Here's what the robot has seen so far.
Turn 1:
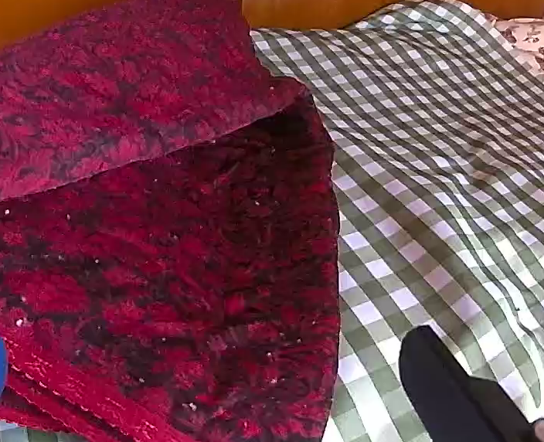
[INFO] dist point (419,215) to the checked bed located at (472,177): 0.111 m
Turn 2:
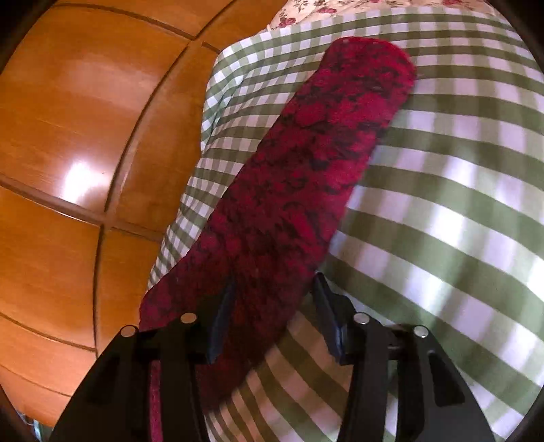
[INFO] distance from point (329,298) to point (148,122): 0.405 m
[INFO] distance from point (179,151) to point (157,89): 0.142 m
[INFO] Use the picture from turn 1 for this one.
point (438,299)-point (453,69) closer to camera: Point (438,299)
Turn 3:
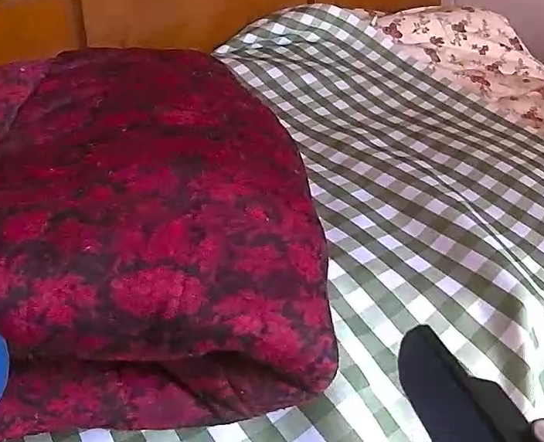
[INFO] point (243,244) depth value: 0.193 m
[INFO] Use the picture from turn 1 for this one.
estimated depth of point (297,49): 0.580 m
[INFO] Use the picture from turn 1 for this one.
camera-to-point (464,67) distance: 0.622 m
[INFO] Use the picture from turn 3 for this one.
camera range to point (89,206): 0.177 m
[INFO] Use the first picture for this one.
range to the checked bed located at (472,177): 0.416 m
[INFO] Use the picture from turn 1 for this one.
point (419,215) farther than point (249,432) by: 0.165 m
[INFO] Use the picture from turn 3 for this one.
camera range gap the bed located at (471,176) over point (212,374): 0.234 m
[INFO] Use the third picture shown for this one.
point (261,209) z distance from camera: 0.209 m
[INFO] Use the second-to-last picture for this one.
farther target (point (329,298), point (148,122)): Point (148,122)
